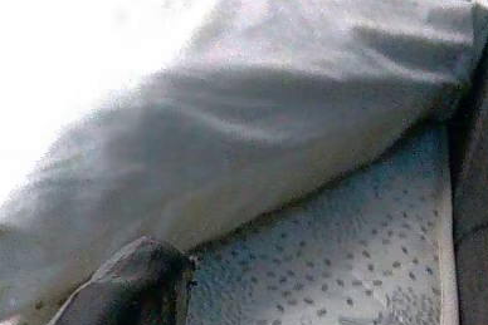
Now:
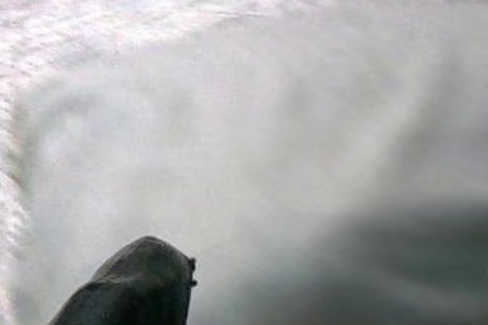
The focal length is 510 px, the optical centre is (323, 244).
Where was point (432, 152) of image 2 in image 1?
[220, 40]
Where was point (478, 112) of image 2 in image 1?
[253, 16]
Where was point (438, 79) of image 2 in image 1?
out of view
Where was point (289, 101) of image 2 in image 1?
[113, 17]
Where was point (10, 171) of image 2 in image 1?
out of view
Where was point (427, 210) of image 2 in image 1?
[219, 71]
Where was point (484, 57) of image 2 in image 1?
out of view
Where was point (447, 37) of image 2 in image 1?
out of view
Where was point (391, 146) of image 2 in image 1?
[191, 37]
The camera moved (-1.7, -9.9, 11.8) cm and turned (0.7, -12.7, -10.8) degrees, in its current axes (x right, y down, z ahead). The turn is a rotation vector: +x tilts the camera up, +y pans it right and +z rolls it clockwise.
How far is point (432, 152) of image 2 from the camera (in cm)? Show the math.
Match in image 1: (220, 40)
Lens distortion: small
Corrected for the turn = (220, 40) rotated by (-0.7, 12.7, 10.8) degrees = (373, 45)
Parallax in y = 45 - 152 = -107 px
Pixels from centre = 45 - 244 = -199 px
Depth = (focal length * move down - pixels from centre * move ahead) / parallax = (510 * (-9.9) - (-199) * 11.8) / (-107) = (-5049 - (-2348.2)) / (-107) = -2700.8 / (-107) = 25.2 cm
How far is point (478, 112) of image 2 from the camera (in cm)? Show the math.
Match in image 1: (253, 16)
Lens distortion: small
Corrected for the turn = (253, 16) rotated by (-0.7, 12.7, 10.8) degrees = (409, 24)
Parallax in y = 24 - 112 = -88 px
Pixels from centre = 24 - 244 = -220 px
Depth = (focal length * move down - pixels from centre * move ahead) / parallax = (510 * (-9.9) - (-220) * 11.8) / (-88) = (-5049 - (-2596)) / (-88) = -2453 / (-88) = 27.9 cm
